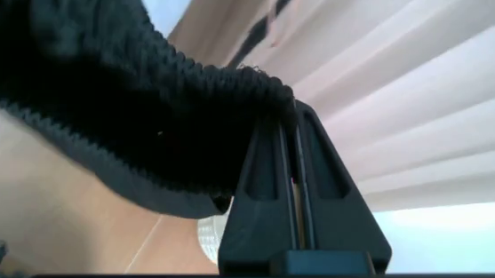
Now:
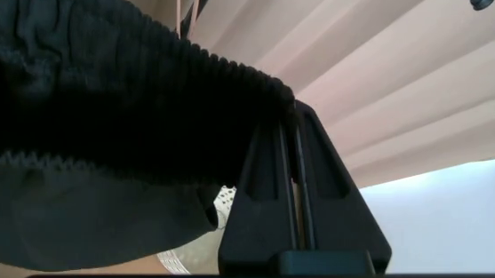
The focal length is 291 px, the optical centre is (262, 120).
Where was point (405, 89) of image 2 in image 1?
[479, 107]
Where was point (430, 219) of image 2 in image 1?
[491, 253]
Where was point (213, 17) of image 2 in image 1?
[285, 18]
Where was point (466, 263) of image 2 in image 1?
out of view
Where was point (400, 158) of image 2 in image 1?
[461, 182]
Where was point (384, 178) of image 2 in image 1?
[439, 201]
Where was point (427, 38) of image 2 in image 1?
out of view
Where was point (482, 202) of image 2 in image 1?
out of view
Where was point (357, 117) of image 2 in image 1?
[419, 132]
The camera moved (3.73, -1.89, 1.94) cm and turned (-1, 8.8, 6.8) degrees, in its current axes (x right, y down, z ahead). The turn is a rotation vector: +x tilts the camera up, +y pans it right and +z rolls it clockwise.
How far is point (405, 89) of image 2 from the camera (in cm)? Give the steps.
Same point in image 1: (479, 107)
Lens distortion: small
Without the rotation = (479, 107) rotated by (1, -8.8, -6.8) degrees = (414, 83)
Shift in x = 414 - 405 = 9 px, too small to triangulate
Depth ≈ 78.4 cm
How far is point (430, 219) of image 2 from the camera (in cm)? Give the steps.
Same point in image 1: (491, 253)
Lens distortion: too large to triangulate
Depth ≈ 96.5 cm
